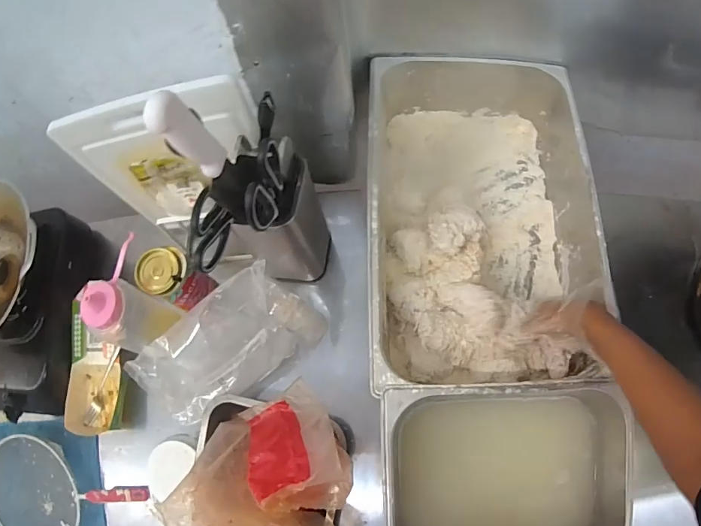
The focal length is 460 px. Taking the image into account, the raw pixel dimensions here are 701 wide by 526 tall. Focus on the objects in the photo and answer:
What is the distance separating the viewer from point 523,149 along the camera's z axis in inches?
30.73

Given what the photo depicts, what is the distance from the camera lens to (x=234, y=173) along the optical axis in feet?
1.621

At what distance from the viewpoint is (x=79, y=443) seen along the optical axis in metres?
0.671

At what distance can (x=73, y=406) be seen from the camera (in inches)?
25.77

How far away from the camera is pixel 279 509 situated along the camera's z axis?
1.406 feet

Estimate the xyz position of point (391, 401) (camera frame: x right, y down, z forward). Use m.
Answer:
(0.047, 0.161, 0.521)

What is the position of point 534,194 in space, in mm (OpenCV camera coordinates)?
(313, -125, 751)

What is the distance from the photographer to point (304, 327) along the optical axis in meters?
0.676

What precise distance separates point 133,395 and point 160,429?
85 millimetres

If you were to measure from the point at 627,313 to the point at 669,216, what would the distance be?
0.199m

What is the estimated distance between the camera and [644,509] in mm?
548

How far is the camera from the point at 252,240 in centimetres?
62.8

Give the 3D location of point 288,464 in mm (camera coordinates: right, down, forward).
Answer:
(-72, 216, 467)

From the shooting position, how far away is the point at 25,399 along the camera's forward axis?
655 mm

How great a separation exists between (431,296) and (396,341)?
8.3 centimetres

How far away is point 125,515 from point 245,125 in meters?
0.635

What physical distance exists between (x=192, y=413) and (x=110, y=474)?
0.818 ft
